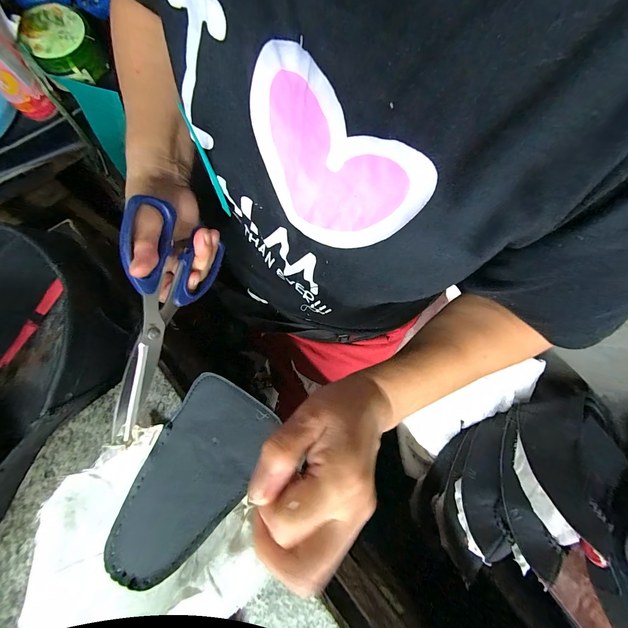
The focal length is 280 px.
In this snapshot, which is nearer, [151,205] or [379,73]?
[379,73]

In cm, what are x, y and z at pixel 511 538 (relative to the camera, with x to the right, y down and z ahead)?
(25.3, 28.7, 35.4)

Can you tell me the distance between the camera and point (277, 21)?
125 millimetres

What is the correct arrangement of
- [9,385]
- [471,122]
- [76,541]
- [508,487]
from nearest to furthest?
1. [471,122]
2. [76,541]
3. [9,385]
4. [508,487]

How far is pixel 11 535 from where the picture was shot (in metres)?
0.222

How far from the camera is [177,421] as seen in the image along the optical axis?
236 millimetres

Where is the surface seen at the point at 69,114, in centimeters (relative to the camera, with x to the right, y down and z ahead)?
(-39.3, -32.0, 44.3)

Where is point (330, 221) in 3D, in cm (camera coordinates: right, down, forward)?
(1.2, -6.6, 19.6)

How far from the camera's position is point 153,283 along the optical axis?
224 mm

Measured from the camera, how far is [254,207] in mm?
229

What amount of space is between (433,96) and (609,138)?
0.213 feet

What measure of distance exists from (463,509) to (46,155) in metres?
0.864

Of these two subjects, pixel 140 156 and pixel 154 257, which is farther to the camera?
pixel 140 156

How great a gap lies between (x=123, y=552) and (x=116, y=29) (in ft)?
1.510

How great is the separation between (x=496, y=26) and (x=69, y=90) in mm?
610

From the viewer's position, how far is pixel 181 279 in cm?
24.6

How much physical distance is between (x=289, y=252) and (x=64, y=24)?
1.742 ft

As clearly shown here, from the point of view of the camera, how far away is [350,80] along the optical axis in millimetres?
123

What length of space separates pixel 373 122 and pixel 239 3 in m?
0.085

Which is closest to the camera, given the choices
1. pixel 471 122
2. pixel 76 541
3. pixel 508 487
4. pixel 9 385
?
pixel 471 122

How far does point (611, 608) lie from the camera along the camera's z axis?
0.368 m

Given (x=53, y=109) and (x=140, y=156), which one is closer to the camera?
(x=140, y=156)

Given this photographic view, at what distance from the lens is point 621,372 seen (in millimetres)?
453
